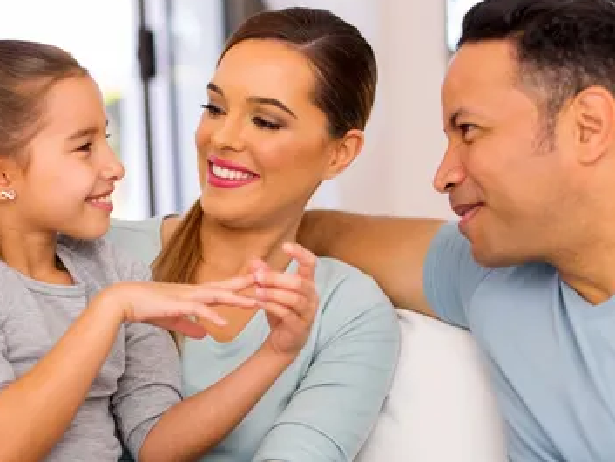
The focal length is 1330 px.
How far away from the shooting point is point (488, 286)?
67.2 inches

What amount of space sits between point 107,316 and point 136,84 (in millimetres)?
3433

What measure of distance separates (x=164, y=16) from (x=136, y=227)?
9.60ft

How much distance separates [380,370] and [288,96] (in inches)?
15.1

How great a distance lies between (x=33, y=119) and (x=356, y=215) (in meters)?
0.60

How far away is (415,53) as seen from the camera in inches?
206

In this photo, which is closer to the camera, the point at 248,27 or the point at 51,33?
the point at 248,27

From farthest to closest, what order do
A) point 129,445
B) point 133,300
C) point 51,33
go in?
point 51,33 → point 129,445 → point 133,300

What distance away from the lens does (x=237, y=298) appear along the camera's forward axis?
1385mm

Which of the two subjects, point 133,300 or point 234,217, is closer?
point 133,300

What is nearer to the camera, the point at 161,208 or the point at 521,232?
the point at 521,232

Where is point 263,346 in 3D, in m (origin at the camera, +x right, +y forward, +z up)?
(-0.05, 1.56, -0.13)

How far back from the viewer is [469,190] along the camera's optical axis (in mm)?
1607

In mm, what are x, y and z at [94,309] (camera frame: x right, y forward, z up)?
(-221, 1375, -81)

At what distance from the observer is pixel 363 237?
1.90 m

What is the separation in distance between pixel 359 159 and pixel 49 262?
3303mm

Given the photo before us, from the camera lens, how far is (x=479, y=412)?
1.76 m

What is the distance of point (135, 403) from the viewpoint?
1.65 m

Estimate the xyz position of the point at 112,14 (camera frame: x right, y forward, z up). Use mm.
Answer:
(-698, 4734, 773)

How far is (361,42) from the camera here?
1876 mm

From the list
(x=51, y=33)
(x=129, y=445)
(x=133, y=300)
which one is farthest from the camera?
(x=51, y=33)

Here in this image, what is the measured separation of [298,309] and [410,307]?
1.40 feet

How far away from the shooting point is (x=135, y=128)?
4823mm
